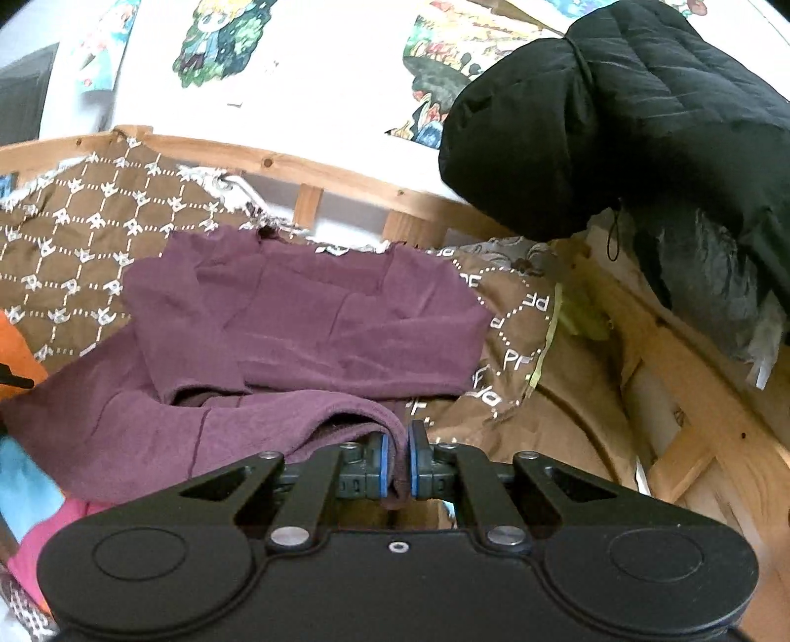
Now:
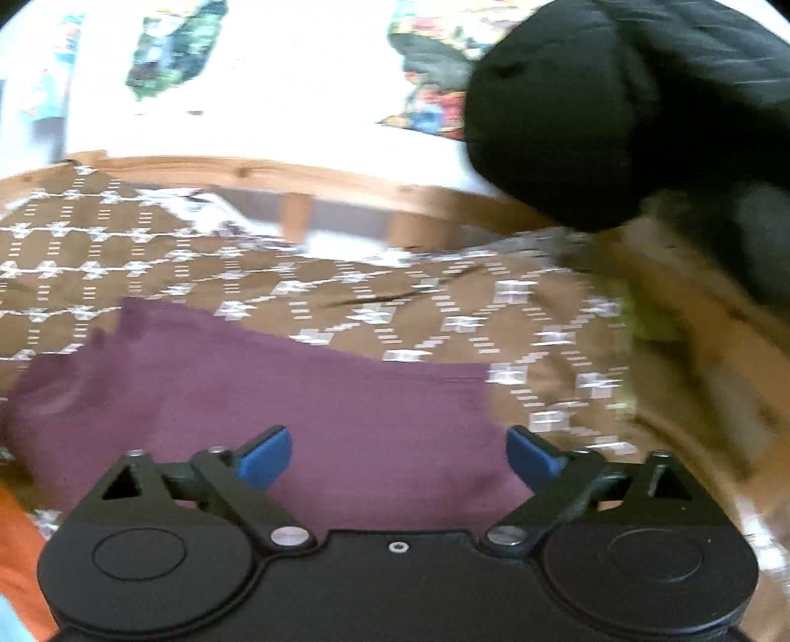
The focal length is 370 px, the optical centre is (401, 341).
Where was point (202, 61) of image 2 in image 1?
[244, 60]
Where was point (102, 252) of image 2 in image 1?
[142, 213]
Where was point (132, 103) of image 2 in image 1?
[178, 88]
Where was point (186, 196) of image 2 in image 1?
[218, 177]
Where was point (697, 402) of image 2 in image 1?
[609, 389]
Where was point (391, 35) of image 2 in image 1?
[406, 57]
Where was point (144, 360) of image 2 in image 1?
[171, 299]
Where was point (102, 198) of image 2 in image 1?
[146, 168]
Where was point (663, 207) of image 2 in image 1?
[610, 224]
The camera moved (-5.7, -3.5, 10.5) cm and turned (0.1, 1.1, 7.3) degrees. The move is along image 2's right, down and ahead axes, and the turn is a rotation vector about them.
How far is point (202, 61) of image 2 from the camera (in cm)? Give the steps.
Same point in image 1: (244, 60)
Lens distortion: too large to triangulate
Estimated depth ≈ 49.4 cm
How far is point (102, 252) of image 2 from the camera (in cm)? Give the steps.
Same point in image 1: (142, 213)
Lens distortion: too large to triangulate
Estimated depth ≈ 39.6 cm
